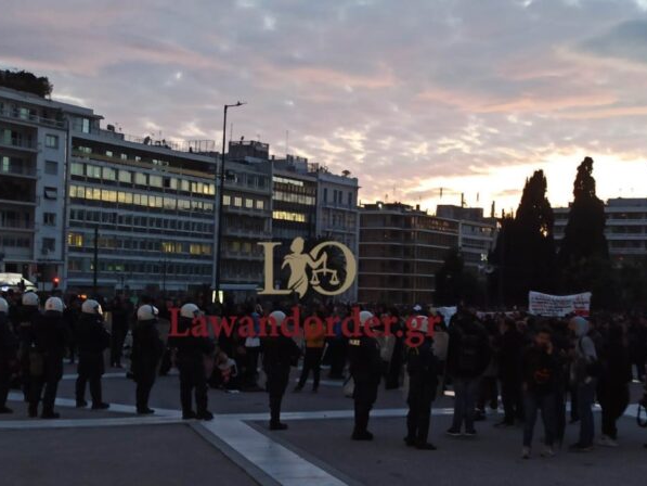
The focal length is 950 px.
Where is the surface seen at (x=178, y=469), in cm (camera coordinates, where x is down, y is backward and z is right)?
(254, -1076, -163)

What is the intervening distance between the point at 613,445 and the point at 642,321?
11.4 meters

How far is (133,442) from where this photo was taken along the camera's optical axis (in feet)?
41.1

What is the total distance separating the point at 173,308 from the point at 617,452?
31.9 ft

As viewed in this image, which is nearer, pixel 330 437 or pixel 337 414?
pixel 330 437

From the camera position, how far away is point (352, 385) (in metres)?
15.4

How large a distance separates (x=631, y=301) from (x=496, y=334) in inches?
2195

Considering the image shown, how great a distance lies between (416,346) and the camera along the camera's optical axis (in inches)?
512

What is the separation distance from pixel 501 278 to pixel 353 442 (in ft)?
169

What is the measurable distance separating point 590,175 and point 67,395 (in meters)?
61.2

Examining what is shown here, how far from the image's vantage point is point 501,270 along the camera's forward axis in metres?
64.3

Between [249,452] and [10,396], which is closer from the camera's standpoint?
[249,452]

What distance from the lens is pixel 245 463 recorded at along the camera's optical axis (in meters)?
11.1

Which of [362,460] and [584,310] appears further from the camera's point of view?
[584,310]

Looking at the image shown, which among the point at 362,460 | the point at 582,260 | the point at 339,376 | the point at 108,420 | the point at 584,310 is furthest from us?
the point at 582,260

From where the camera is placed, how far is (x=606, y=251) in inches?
2900

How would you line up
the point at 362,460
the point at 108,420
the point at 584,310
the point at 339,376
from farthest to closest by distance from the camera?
the point at 584,310 → the point at 339,376 → the point at 108,420 → the point at 362,460

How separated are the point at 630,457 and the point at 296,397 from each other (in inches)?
291

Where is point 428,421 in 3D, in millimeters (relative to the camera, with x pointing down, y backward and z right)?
(2377, -12714, 1402)

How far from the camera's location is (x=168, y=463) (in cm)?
1106

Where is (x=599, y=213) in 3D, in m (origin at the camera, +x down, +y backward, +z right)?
(-2.29, -73.11, 21.23)

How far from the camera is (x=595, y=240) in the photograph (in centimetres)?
7280

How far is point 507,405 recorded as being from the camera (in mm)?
15152
